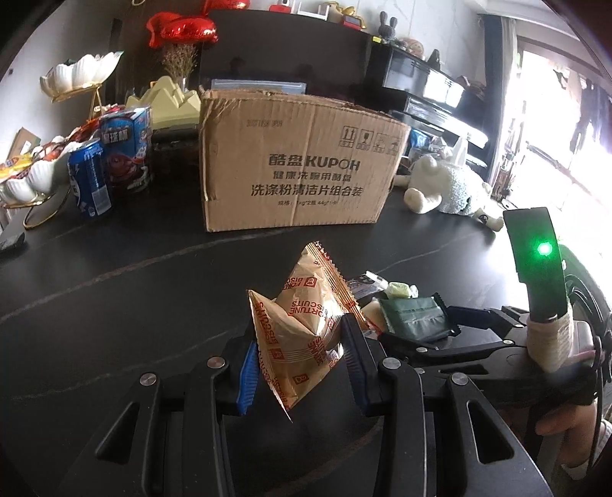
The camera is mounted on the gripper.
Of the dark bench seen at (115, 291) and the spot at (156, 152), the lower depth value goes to the dark bench seen at (115, 291).
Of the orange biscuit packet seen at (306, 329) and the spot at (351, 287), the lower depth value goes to the orange biscuit packet seen at (306, 329).
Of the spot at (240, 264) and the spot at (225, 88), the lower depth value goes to the spot at (240, 264).
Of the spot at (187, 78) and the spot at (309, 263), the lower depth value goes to the spot at (309, 263).
